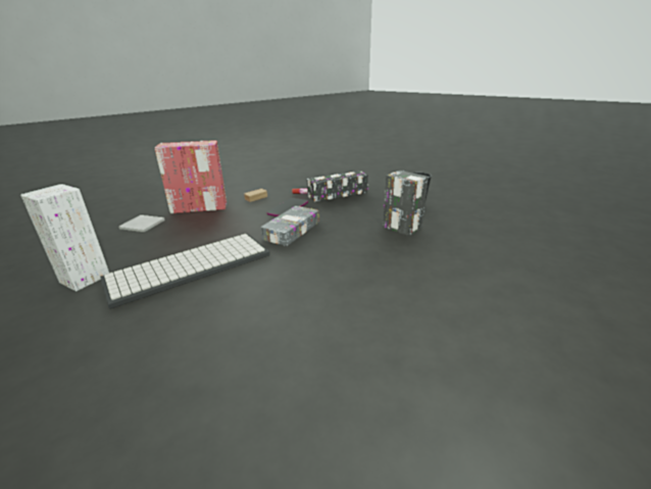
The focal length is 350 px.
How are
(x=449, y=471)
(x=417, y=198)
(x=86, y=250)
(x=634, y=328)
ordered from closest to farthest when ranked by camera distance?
(x=449, y=471)
(x=634, y=328)
(x=86, y=250)
(x=417, y=198)

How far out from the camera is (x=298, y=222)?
3.162ft

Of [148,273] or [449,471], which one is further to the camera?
[148,273]

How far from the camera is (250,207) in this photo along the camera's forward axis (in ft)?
3.857

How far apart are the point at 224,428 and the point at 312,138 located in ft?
6.562

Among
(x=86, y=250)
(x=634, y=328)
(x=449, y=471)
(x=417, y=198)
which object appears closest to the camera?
(x=449, y=471)

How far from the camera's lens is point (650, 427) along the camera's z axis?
45.2 cm

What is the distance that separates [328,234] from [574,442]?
2.239 ft

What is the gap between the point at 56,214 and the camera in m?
0.693

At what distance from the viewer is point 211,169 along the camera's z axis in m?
1.105

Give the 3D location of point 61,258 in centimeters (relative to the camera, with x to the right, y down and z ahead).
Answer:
(-54.2, 2.9, 72.0)

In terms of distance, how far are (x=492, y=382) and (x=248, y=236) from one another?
0.666m

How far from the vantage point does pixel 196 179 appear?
111.0cm

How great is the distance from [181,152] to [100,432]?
815 mm

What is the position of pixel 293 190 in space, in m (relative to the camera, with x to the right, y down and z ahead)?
(-0.117, -0.199, 1.281)

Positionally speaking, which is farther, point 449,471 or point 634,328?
point 634,328

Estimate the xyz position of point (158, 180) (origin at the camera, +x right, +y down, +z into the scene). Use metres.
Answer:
(-0.706, -0.273, 1.483)

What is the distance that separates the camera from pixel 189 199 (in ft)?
3.725

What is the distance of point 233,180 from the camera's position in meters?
1.461

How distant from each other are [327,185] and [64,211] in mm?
744

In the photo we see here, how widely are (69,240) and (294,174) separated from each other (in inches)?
36.99

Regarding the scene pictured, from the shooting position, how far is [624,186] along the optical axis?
1291mm

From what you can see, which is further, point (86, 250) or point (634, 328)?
point (86, 250)
